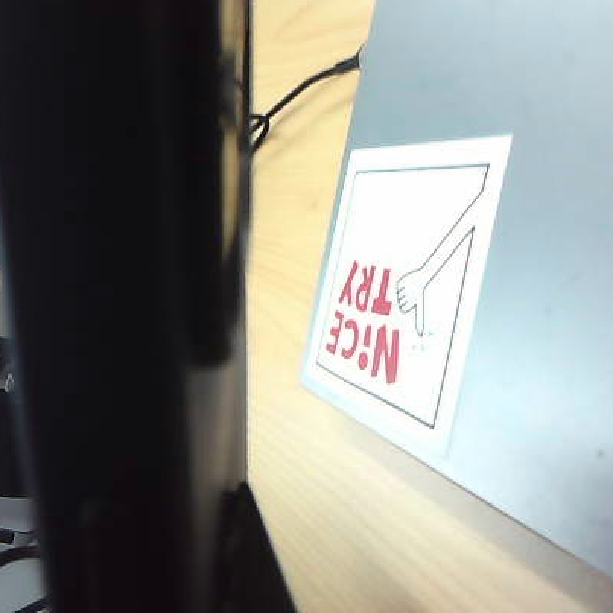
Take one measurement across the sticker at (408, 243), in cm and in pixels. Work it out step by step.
Real size: about 9.4 cm
Endpoints: (371, 426), (430, 143)
Apparent size = sqrt((430 - 371)^2 + (426 - 143)^2) = 289 px
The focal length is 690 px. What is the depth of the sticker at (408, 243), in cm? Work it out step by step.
Depth = focal length * real size / apparent size = 690 * 9.4 / 289 = 22.4 cm
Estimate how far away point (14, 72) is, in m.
0.047
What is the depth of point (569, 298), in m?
0.160
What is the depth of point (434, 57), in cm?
23.1
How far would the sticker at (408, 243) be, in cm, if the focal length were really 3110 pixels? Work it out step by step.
Depth = focal length * real size / apparent size = 3110 * 9.4 / 289 = 101.2 cm
